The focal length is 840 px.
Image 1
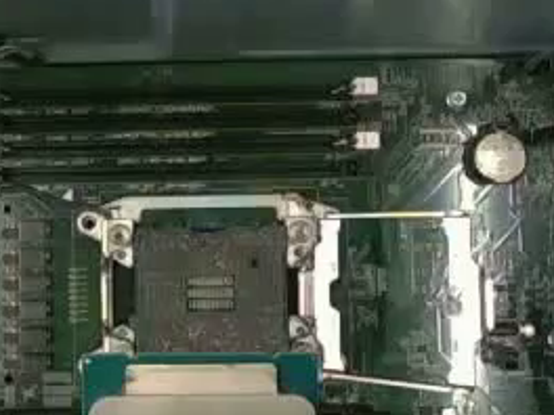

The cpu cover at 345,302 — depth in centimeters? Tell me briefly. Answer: Around 33.3 cm.
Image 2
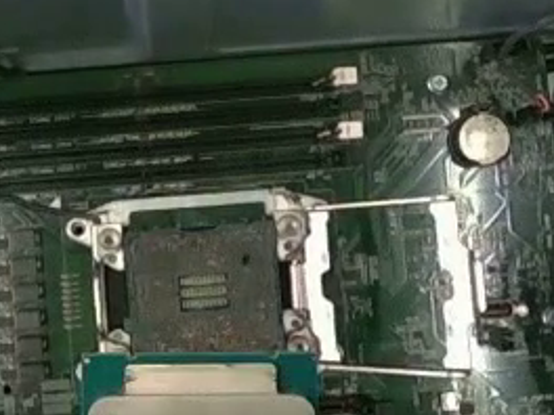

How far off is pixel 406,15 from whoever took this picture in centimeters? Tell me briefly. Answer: Roughly 30.0 cm.
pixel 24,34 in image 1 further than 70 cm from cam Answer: no
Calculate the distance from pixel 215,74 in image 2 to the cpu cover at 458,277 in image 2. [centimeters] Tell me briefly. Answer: roughly 12.4 cm
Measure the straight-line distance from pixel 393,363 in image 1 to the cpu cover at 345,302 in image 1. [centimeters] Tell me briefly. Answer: Straight line: 3.0 cm.
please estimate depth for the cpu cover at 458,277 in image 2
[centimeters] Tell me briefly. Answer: It's about 33.9 cm away.
